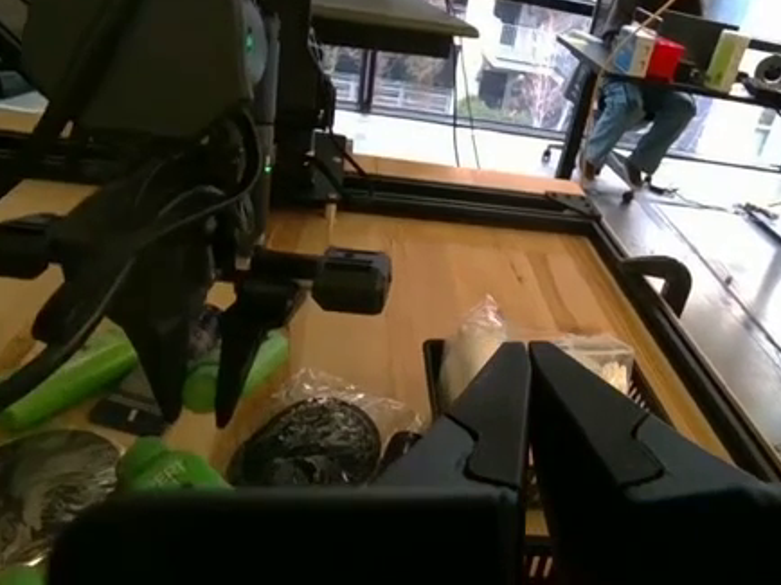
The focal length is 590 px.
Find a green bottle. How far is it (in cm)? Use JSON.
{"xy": [153, 468], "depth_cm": 30.7}
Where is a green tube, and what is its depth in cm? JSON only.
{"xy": [198, 402], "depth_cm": 36.5}
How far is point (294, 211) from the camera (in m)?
0.637
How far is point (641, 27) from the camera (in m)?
2.222
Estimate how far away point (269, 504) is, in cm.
3.4
